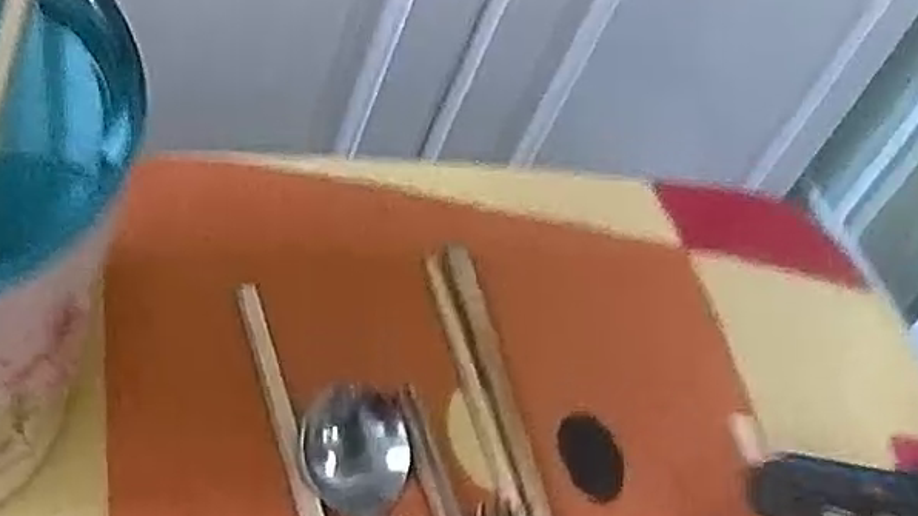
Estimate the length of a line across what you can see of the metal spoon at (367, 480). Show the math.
Actual span ≈ 3.2 cm
Endpoints: (310, 483), (410, 478)
Apparent span = sqrt((410 - 310)^2 + (483 - 478)^2) = 100 px
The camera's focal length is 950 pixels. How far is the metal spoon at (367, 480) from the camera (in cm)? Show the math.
Distance = focal length * actual span / apparent span = 950 * 3.2 / 100 = 30.4 cm
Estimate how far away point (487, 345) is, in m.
0.34
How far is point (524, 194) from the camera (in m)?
0.41
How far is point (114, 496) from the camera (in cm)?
27.6
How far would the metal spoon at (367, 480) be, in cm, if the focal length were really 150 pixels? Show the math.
Distance = focal length * actual span / apparent span = 150 * 3.2 / 100 = 4.8 cm
